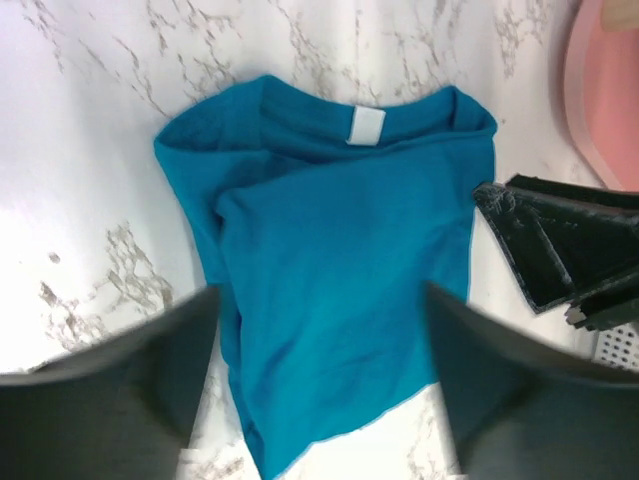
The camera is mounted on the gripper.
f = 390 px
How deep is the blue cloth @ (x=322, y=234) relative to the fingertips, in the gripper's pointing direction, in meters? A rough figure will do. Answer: 0.06m
